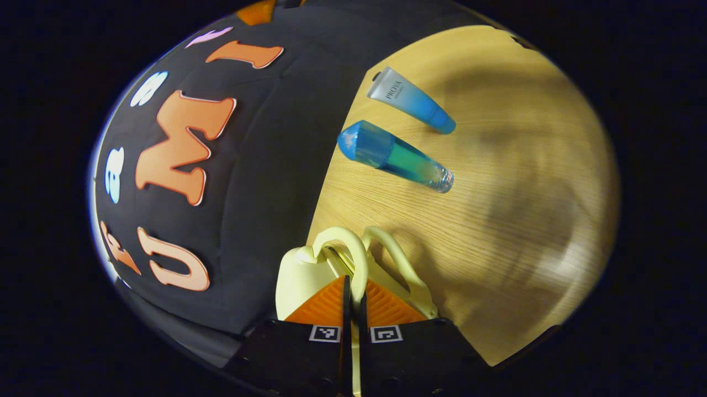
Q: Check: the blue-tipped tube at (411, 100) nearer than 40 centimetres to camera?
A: Yes.
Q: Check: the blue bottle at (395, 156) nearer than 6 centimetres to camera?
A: No.
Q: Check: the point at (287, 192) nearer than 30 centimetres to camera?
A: No.
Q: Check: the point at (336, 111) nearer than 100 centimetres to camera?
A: Yes.
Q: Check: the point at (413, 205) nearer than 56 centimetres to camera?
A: Yes.
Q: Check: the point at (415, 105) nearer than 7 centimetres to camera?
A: No.
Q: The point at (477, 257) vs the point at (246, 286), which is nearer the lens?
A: The nearer one is the point at (477, 257).
